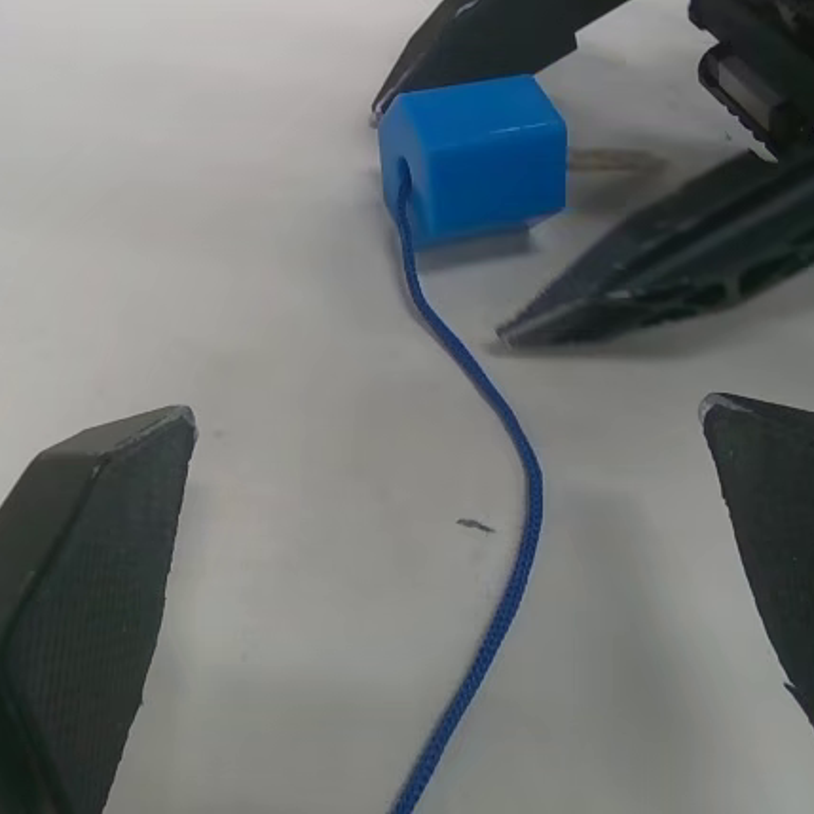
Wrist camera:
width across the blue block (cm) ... 4
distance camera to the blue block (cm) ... 14
